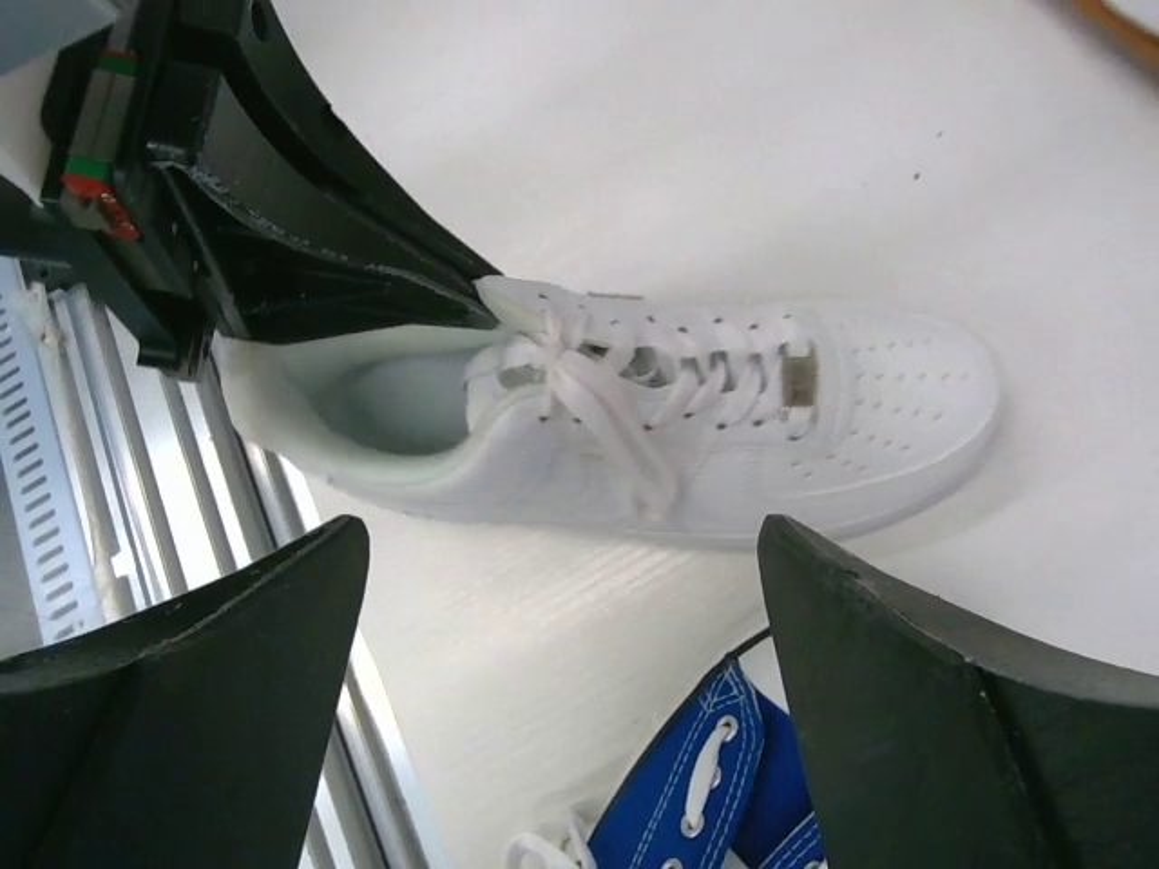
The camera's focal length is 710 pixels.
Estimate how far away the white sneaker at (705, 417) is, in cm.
24.8
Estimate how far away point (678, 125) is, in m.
0.36
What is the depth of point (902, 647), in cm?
8.7
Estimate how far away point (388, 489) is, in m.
0.24
